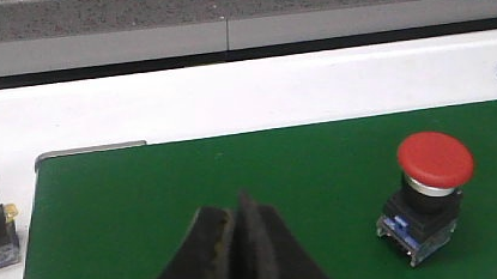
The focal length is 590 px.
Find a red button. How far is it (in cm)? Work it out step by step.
Position in the image: (431, 157)
Endpoints: (399, 159), (473, 159)
Apparent size = 473 - 399 = 74 px
Real size ≈ 3.7 cm
Depth = focal length * real size / apparent size = 590 * 3.7 / 74 = 29.5 cm
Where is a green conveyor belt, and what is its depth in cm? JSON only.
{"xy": [111, 217], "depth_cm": 37.9}
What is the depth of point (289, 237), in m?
0.10
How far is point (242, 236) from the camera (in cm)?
11.3
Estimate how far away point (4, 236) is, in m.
0.42
